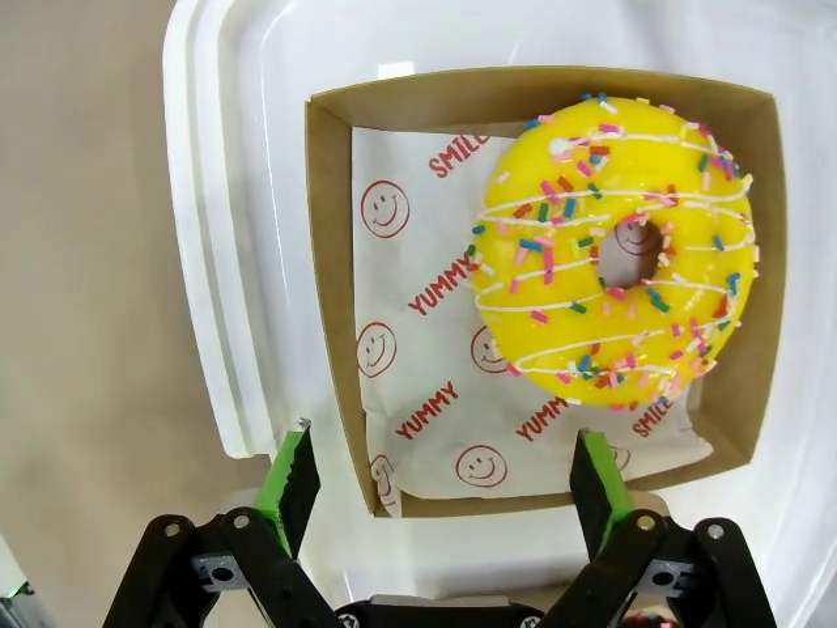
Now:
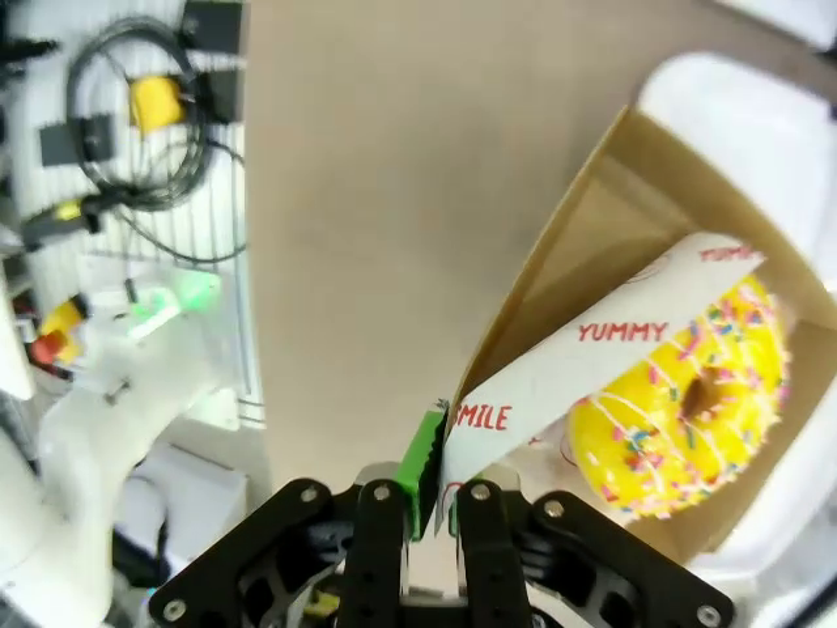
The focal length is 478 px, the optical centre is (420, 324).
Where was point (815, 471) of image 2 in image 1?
[801, 557]
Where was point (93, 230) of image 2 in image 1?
out of view
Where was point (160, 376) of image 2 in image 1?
out of view
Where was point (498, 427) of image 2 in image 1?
moved
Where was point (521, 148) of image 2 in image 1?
[80, 199]
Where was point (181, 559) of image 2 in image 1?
out of view
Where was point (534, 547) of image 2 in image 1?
on the gripper
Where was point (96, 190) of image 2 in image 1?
out of view
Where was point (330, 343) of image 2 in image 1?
[27, 501]
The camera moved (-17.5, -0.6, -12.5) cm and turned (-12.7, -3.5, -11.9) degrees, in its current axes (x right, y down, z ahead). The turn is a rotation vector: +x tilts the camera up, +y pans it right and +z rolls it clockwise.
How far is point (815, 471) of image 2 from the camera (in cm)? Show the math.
In image 1: (801, 557)
Lens distortion: too large to triangulate
Estimated depth ≈ 32.9 cm
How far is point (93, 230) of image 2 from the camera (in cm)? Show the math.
In image 1: out of view, so can't triangulate
Estimated depth ≈ 47.2 cm
